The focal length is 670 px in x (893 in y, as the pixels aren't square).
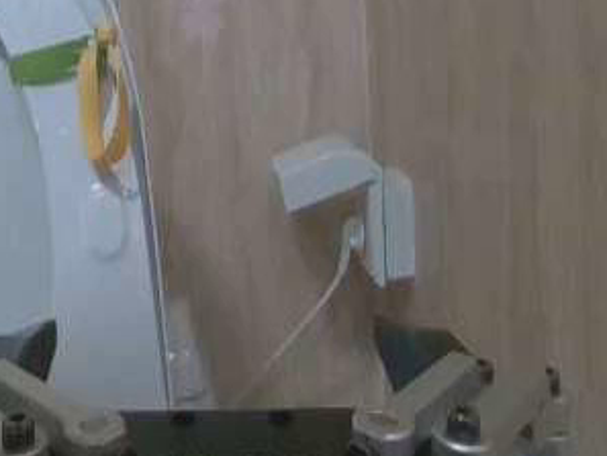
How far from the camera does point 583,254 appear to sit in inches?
20.27

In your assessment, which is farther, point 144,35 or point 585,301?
point 144,35

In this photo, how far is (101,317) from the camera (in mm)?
543

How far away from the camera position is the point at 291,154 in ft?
2.843

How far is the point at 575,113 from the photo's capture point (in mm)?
506

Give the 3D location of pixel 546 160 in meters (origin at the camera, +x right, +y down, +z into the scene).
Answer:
(0.183, -0.041, 0.546)

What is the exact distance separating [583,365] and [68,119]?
0.428m

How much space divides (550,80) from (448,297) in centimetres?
26.4

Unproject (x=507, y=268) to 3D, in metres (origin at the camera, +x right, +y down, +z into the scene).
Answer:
(0.175, 0.024, 0.624)

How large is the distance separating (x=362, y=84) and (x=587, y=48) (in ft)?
1.565

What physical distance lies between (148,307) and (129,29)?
0.419 metres

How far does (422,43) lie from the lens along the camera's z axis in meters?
0.755

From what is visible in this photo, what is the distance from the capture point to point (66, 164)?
54.5 cm

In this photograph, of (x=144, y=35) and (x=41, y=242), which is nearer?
(x=41, y=242)

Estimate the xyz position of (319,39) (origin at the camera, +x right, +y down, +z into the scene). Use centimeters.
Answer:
(2.0, -19.8, 92.5)

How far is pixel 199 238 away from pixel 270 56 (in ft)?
0.706

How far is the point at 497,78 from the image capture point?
60.3 cm

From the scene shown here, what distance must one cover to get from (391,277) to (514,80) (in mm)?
303

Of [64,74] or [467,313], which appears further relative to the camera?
[467,313]

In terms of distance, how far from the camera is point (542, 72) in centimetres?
53.9

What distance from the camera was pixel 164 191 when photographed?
2.958ft
